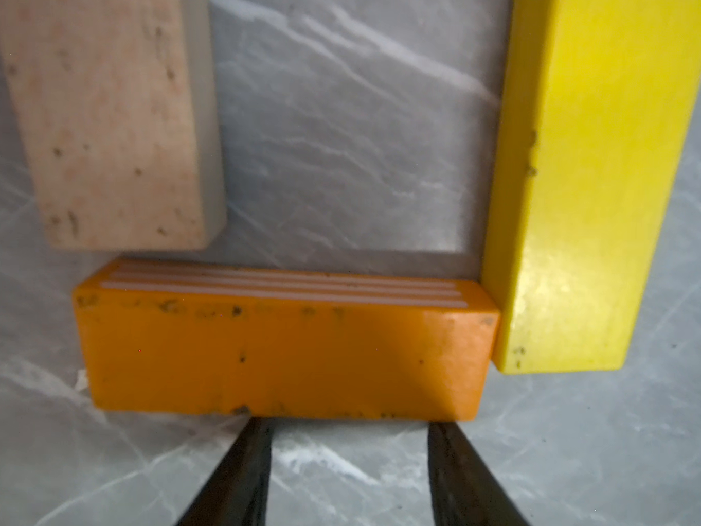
length (the flat orange wooden bar near 287,355) - 8.5 centimeters
depth reading for the long yellow wooden bar near 587,168 - 6.6 centimeters
estimated depth of the plain tan wooden bar near 106,87 - 5.6 centimeters
